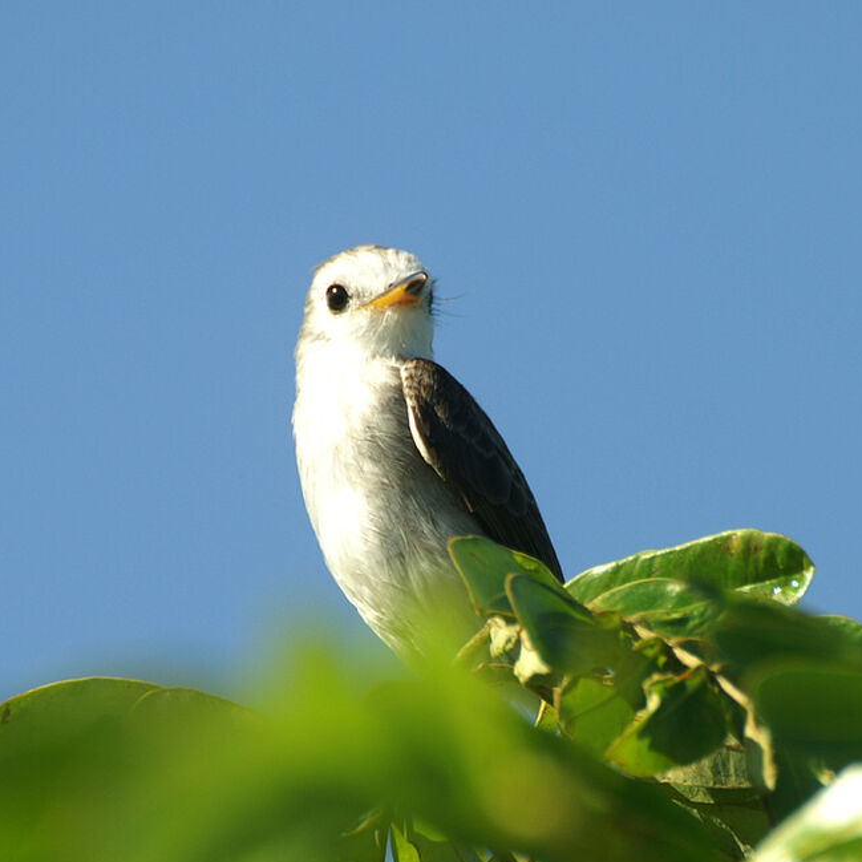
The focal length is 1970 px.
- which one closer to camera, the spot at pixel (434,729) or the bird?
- The spot at pixel (434,729)
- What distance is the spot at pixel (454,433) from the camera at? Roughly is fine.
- 0.42 m
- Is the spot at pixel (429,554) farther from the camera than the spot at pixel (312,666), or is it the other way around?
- The spot at pixel (429,554)
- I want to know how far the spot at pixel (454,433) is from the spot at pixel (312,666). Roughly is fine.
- 0.26 m
